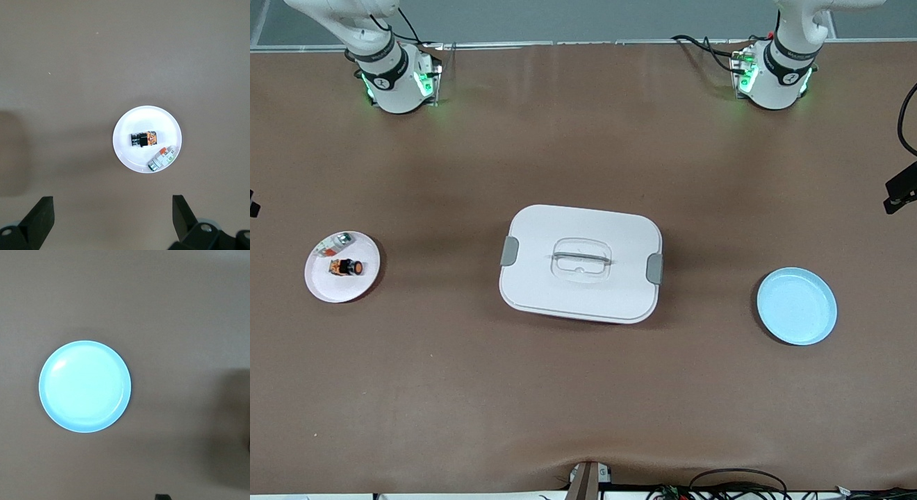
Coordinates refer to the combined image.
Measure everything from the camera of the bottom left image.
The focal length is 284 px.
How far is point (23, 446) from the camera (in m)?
0.601
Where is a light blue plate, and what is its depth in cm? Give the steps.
Pixel: (84, 387)
Edge pixels: (84, 340), (84, 433)
Size in pixels = 433 - 340 = 93 px
True size ~ 18.6 cm
Depth = focal length * true size / size in pixels = 284 * 18.6 / 93 = 56.8 cm
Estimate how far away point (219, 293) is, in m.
0.570
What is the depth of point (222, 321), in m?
0.575
